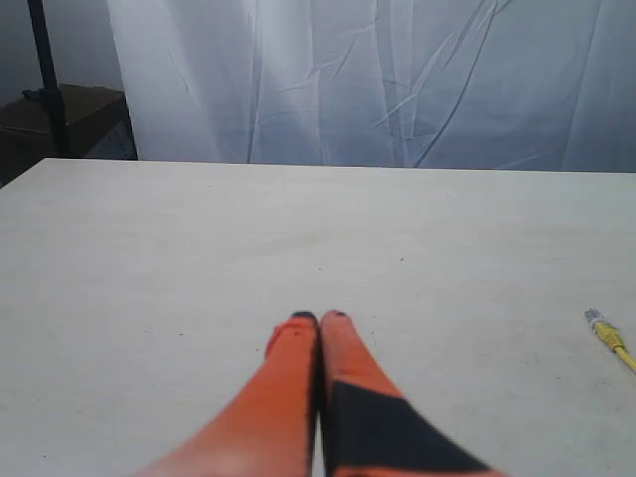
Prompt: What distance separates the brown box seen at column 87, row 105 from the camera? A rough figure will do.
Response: 91cm

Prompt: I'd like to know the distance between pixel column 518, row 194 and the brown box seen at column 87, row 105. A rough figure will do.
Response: 76cm

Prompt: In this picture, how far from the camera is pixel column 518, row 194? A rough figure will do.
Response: 63cm

